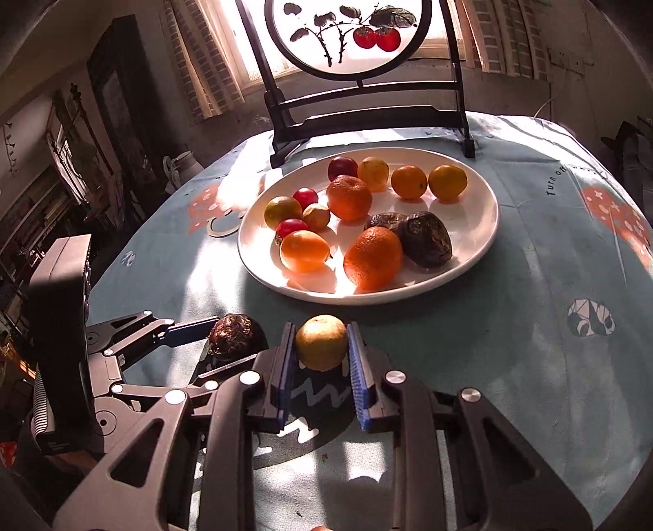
Given 7 inches, is the yellow-green fruit at pixel <321, 341> nearer the camera than that? Return a boolean.
=> true
Given 22 inches, is point <445, 183> nearer the camera than that? Return a boolean.
=> true
Given 3 inches, is point <342, 317> nearer the camera than that? Return a boolean.
=> false
Given 8 inches, is point <391, 57> nearer the camera than that? Return a boolean.
=> false
Given 3 inches, is point <333, 406> nearer the camera than that? Return a boolean.
=> false
Given 6.7 inches, is point <120, 268> nearer the camera than that? Return a boolean.
=> false
Say which is more distant from the camera: point <247, 333> or point <282, 71>. Reply in plain English.
=> As for point <247, 333> and point <282, 71>, the farther away is point <282, 71>.
Determine the distance from the yellow-green fruit at pixel <321, 341> to point <282, 71>. Reply in plain English.
=> The segment joining the yellow-green fruit at pixel <321, 341> and point <282, 71> has a length of 46.0 inches.
